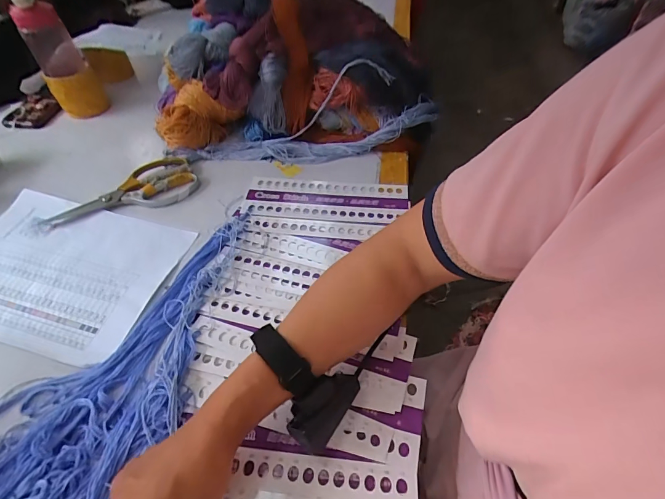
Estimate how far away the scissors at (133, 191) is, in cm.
56.2
